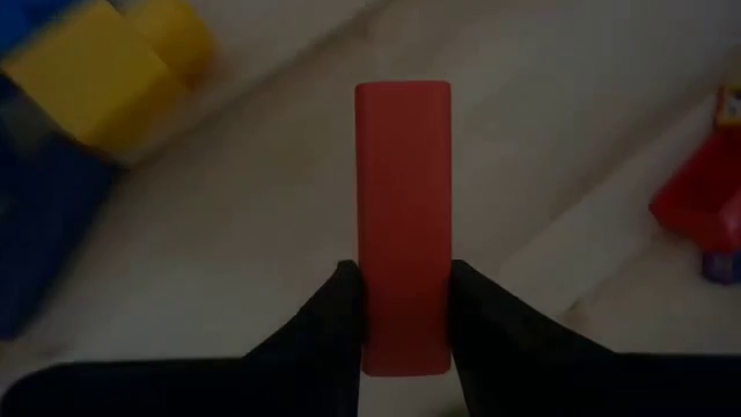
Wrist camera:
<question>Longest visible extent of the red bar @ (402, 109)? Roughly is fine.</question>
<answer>The object referred to as the red bar @ (402, 109) is roughly 3 in long.</answer>
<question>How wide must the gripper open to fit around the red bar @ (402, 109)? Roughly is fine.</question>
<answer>Measured across, the red bar @ (402, 109) comes to 1 in.</answer>
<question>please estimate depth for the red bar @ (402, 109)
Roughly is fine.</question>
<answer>The range from the camera to the red bar @ (402, 109) is 3 in.</answer>
